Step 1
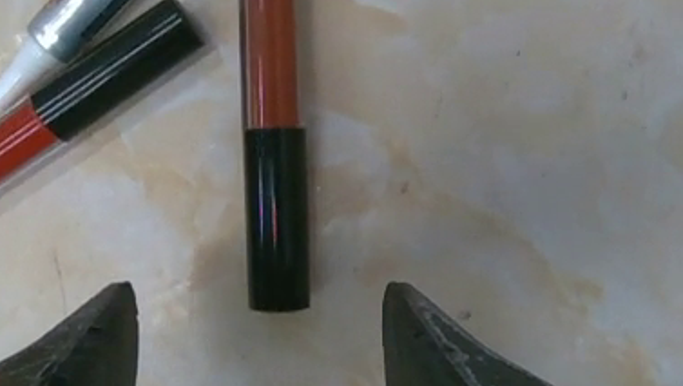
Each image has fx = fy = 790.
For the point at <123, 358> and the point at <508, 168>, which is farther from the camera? the point at <508, 168>
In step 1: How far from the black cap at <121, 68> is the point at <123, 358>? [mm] about 66mm
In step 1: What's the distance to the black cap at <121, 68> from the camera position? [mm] about 166mm
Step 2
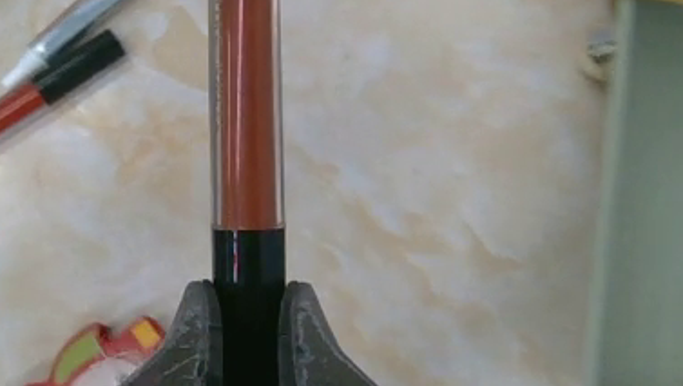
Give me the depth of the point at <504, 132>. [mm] about 330mm
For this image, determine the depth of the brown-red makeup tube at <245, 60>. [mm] about 133mm
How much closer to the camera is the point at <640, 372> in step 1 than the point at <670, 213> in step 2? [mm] 151mm
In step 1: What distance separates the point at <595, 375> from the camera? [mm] about 169mm
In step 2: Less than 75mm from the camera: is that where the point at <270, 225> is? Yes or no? no
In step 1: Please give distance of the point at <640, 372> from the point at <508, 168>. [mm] about 50mm
